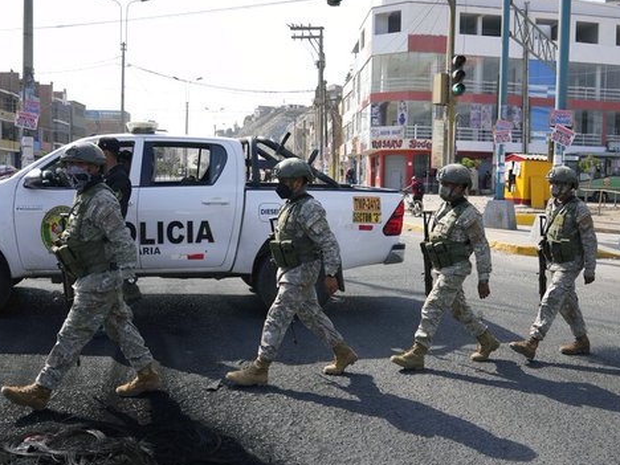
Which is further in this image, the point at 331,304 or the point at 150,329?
the point at 331,304

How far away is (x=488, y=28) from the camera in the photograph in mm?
51282

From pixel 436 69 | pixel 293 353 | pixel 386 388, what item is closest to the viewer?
pixel 386 388

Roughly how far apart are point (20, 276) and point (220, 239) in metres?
1.96

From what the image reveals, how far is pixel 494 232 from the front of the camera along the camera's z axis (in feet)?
63.5

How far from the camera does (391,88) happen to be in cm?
4948

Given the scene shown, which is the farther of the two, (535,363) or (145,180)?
(145,180)

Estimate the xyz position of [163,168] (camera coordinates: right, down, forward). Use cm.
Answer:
(-151, -66, 767)

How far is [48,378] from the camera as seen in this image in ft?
15.6

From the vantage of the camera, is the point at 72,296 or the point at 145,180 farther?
the point at 145,180

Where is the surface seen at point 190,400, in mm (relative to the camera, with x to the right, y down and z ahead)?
(-816, 1149, 5025)

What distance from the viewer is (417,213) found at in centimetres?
2741

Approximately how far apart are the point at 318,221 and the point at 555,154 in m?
12.6

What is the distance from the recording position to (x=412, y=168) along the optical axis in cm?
4881

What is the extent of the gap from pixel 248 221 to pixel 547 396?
3649mm

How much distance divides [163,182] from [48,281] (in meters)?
3.19

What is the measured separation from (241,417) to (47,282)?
5880mm

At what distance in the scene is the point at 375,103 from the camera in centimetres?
4977

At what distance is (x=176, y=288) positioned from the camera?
9.44 metres

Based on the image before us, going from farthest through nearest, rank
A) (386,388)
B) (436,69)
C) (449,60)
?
(436,69) > (449,60) > (386,388)

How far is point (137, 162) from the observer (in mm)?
7541

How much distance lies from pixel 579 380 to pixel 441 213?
1.73 m

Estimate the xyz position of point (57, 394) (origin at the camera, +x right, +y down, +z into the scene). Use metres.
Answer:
(-1.74, 1.12, 5.15)
